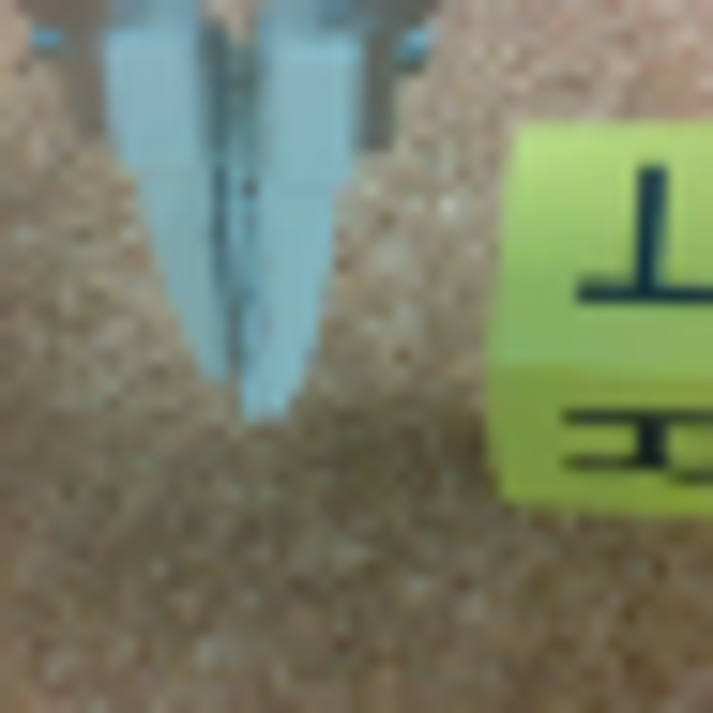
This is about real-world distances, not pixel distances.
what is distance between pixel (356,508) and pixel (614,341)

Looks like 45 mm.

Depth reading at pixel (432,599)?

Roughly 195 mm.

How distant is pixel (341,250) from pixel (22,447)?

Roughly 52 mm in a straight line.

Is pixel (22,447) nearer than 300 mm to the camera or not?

Yes

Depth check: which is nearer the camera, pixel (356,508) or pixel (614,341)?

Pixel (614,341), by the look of it.

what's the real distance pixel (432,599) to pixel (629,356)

Around 41 mm.

